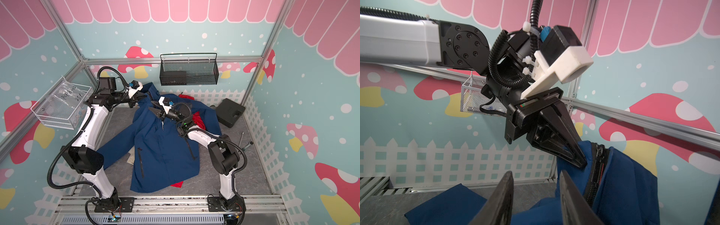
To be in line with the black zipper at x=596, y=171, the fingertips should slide 6 centimetres right.
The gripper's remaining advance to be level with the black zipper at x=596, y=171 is 3 centimetres.
